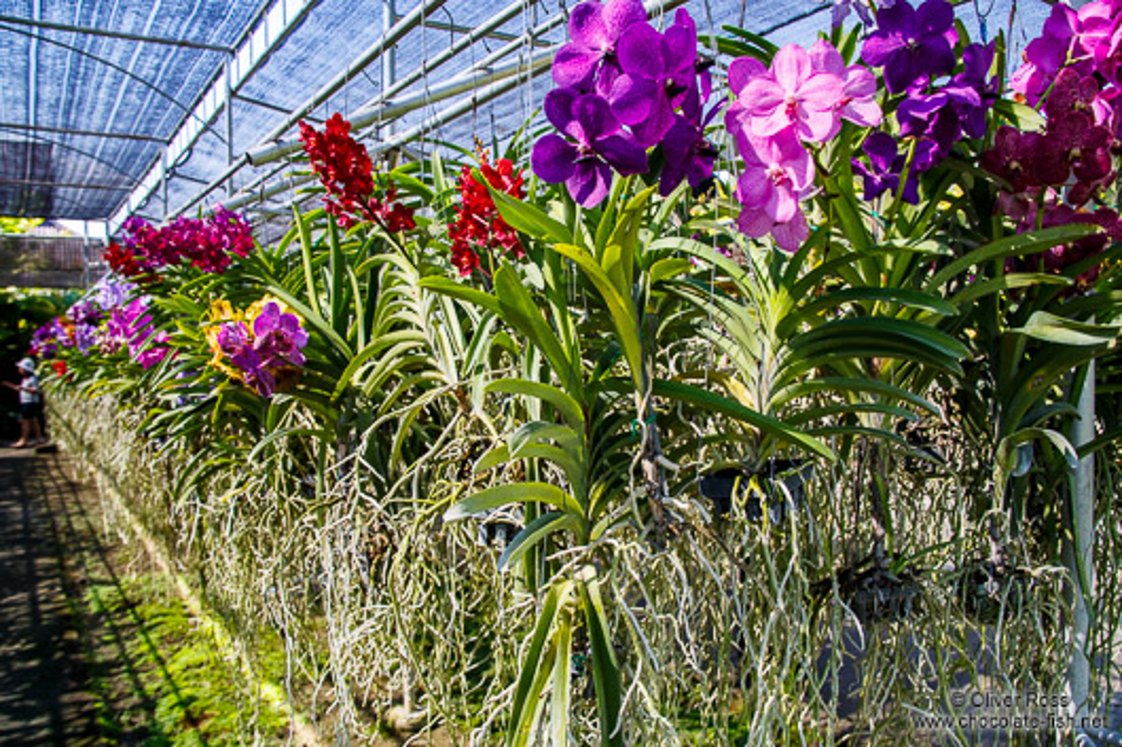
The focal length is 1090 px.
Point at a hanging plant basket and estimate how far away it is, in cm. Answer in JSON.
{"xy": [873, 591], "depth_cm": 116.8}
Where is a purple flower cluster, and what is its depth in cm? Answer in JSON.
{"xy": [788, 128], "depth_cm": 91.5}
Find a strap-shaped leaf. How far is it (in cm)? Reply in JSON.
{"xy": [742, 415], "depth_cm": 101.8}
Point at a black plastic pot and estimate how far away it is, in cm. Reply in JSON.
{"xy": [758, 489], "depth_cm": 105.7}
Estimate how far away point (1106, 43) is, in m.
1.038
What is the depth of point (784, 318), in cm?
106.7
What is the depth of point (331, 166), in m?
1.434
